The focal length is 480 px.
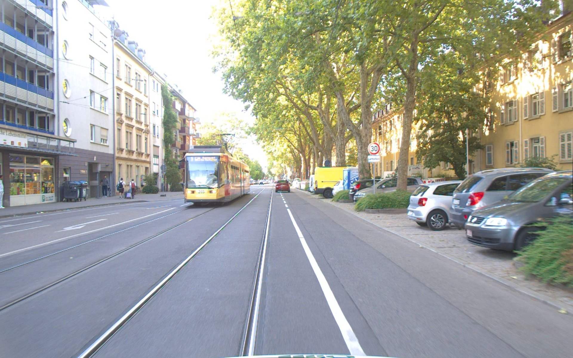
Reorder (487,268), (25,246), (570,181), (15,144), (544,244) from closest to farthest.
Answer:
(544,244) < (487,268) < (570,181) < (25,246) < (15,144)

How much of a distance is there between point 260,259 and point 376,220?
10241 millimetres

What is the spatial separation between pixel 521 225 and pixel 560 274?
2.39m

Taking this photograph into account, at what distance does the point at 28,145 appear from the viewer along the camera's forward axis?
27.5 meters

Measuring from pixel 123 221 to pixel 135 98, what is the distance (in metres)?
37.9

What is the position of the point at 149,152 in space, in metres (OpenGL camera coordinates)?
(-17.48, 2.71, -59.44)

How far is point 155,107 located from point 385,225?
51.2 m

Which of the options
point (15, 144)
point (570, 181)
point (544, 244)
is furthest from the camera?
point (15, 144)

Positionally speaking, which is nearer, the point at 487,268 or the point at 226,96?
the point at 487,268

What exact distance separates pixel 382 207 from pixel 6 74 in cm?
2258

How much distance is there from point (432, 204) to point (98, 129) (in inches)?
1366

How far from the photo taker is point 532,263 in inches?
304

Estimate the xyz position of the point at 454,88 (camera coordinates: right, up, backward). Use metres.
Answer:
(12.27, 6.30, -36.27)

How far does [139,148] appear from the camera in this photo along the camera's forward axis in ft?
180

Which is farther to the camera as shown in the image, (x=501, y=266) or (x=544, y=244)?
(x=501, y=266)

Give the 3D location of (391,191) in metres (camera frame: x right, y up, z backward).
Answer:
(5.49, -0.83, -26.51)

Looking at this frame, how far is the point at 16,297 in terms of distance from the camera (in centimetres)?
644

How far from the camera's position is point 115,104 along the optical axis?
154ft

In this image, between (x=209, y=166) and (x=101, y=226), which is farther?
(x=209, y=166)

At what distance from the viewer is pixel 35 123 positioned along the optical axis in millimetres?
33837

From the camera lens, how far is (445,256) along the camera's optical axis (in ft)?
34.0

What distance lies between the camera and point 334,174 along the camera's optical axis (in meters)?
39.9

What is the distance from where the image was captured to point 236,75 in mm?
42039
